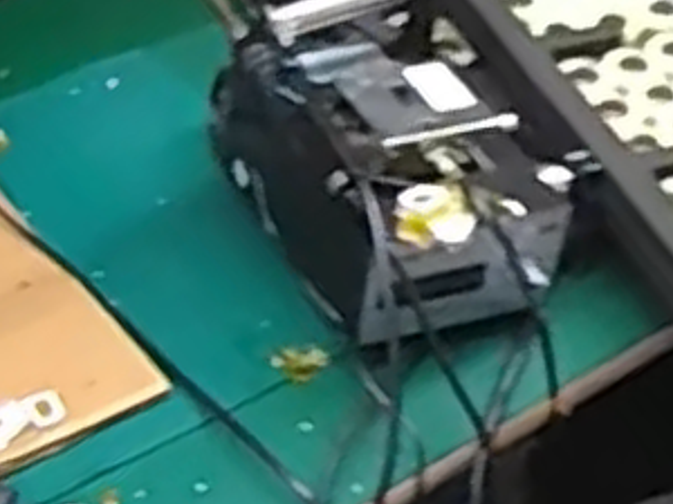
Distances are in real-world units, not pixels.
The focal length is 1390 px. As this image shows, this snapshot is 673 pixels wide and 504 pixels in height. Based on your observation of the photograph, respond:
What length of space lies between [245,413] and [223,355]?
44mm

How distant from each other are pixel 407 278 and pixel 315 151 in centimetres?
7.5

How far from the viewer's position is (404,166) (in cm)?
68.8

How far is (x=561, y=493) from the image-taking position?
109.8 centimetres

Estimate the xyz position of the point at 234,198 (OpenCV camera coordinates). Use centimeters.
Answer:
(-5.8, -3.0, 78.5)

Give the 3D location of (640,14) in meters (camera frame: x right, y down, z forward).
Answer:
(0.172, -0.135, 0.855)

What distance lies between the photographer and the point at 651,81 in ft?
2.649

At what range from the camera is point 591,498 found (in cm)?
109.9

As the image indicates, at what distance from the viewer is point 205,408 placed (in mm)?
681

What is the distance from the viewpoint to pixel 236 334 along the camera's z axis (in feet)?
2.389

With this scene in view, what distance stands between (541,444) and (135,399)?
50.6cm

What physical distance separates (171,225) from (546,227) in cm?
21.6

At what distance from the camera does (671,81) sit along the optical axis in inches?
31.76

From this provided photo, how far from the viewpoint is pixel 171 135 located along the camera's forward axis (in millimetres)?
845

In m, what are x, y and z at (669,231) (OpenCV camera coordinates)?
(0.159, -0.008, 0.709)

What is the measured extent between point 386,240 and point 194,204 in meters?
0.172

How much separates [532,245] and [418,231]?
0.211ft

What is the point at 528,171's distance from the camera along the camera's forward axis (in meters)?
0.720
